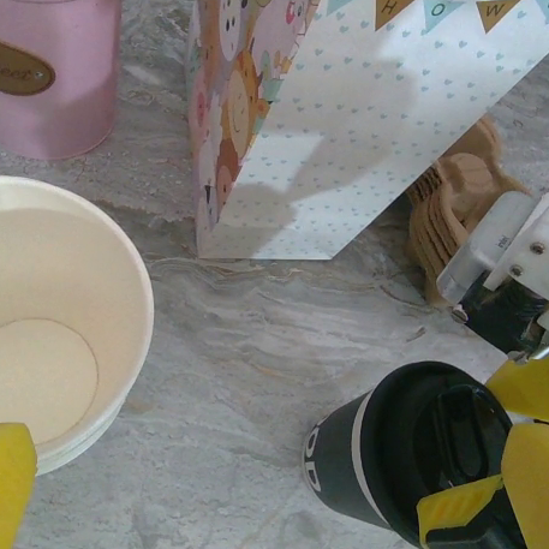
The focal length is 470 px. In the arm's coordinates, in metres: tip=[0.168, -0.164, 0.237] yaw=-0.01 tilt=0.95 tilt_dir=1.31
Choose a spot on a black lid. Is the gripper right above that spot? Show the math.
Black lid: at (412, 447)
Spot straight below the gripper: (142, 488)
Offset right in the picture: about 0.102 m
Offset up in the picture: about 0.014 m
Picture right, in the arm's axes = (cos(yaw), sin(yaw)) = (cos(-0.01), sin(-0.01)) = (1.000, -0.010)
Picture up, in the arm's axes = (-sin(yaw), cos(yaw)) = (0.010, 1.000)
Move = offset right * picture right + offset up * picture up = 0.102 * (1.000, -0.010) + 0.014 * (0.010, 1.000) = (0.102, 0.013) m
Target = tip + move = (0.168, -0.164) + (0.102, 0.013) = (0.270, -0.151) m
Distance to move = sqrt(0.102^2 + 0.013^2) = 0.103 m
Lined up (within 0.02 m)? 0.103 >= 0.02, so no
